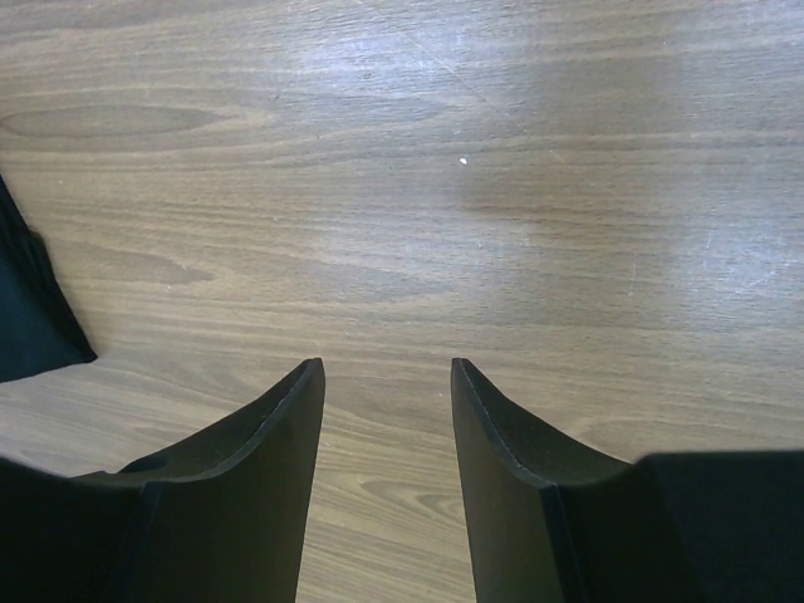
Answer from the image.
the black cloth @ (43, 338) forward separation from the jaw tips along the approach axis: 0.119 meters
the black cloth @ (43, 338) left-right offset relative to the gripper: 0.243 meters to the left
